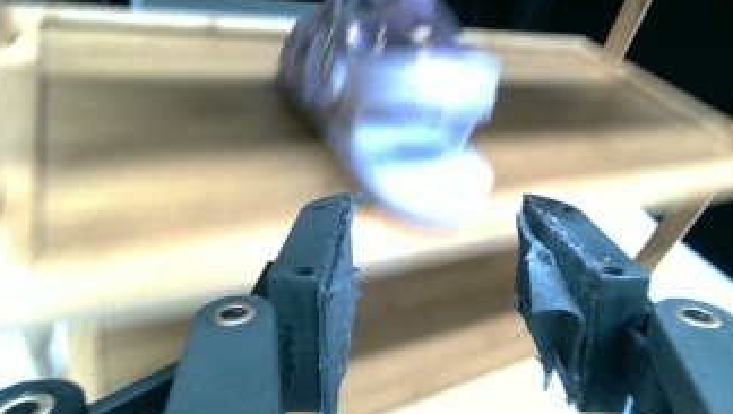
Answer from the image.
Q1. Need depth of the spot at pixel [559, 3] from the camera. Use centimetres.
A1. Roughly 145.8 centimetres.

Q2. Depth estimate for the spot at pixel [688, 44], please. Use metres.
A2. I'd estimate 1.043 metres.

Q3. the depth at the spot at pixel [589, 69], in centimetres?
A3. It's roughly 42.6 centimetres from the lens.

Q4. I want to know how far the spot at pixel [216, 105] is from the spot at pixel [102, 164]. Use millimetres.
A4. Somewhere around 67 millimetres.

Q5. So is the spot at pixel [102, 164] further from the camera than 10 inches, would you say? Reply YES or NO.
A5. NO

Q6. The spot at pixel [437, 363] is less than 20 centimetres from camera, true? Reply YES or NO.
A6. NO

